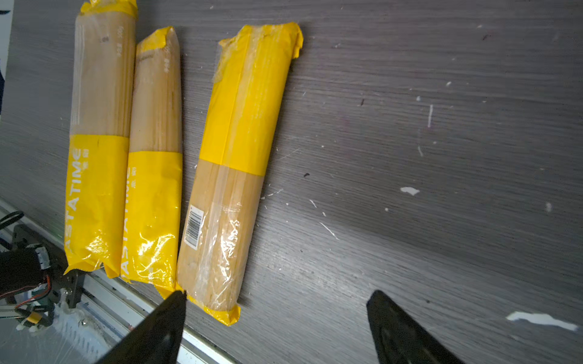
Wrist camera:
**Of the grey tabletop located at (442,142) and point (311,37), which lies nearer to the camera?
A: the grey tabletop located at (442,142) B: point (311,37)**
A

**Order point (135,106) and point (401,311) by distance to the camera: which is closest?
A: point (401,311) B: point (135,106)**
A

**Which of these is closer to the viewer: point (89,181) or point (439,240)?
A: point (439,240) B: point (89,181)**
A

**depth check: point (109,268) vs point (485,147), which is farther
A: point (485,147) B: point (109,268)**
B

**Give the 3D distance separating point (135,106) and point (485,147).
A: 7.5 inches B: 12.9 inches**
B

